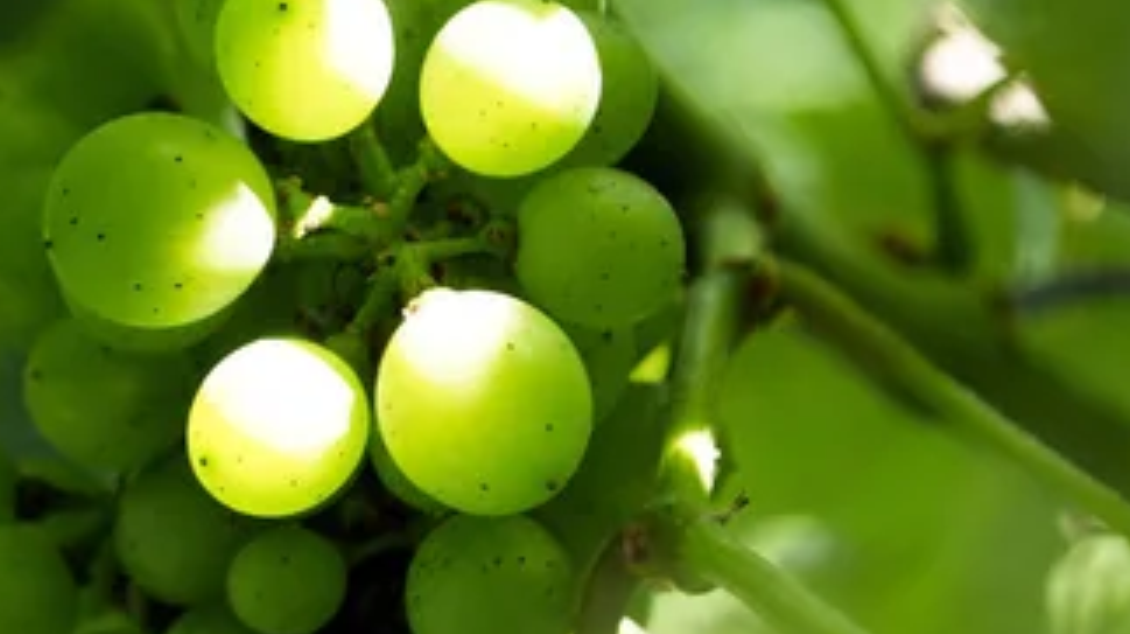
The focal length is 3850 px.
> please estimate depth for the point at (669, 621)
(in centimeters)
23.6 centimeters, roughly.
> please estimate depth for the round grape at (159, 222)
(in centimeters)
23.1 centimeters, roughly.
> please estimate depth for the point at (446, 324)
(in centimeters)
22.3 centimeters, roughly.
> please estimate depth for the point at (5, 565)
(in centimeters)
24.9 centimeters, roughly.
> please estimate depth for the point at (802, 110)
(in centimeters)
34.3 centimeters, roughly.
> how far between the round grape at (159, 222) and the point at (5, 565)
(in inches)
About 1.2 inches.
